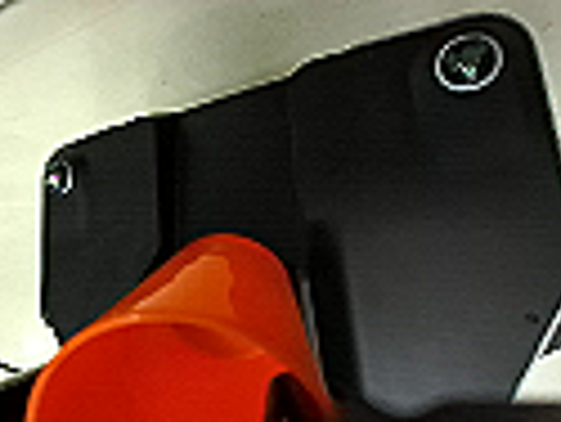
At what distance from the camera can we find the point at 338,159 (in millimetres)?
424

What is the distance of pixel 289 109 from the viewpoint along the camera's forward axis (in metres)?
0.45

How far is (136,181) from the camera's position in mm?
537

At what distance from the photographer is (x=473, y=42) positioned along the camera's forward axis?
382 mm

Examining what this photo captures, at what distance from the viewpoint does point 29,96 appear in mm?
994

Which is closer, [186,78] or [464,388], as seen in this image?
[464,388]

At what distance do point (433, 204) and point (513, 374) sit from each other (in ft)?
0.51

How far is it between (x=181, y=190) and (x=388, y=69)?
11.76 inches

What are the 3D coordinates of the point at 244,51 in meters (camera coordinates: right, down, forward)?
(-0.071, -0.311, 0.786)

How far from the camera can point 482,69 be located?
381mm

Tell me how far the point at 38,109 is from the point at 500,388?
1.10m

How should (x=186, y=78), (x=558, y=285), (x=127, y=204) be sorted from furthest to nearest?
(x=186, y=78)
(x=127, y=204)
(x=558, y=285)

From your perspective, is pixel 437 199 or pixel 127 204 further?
pixel 127 204

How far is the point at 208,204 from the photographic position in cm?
52.9

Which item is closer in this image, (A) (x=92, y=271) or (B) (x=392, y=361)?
(B) (x=392, y=361)

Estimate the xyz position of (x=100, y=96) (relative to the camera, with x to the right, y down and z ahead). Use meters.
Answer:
(-0.417, -0.267, 0.908)

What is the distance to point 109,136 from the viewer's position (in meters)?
0.56

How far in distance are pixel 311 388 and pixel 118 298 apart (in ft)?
1.55

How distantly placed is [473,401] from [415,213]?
181 millimetres

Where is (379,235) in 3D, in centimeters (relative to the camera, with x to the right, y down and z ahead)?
(9.4, 2.4, 40.3)

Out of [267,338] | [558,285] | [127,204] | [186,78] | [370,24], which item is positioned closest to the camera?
[267,338]

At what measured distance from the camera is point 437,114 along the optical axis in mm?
398

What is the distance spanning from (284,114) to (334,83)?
8.1cm
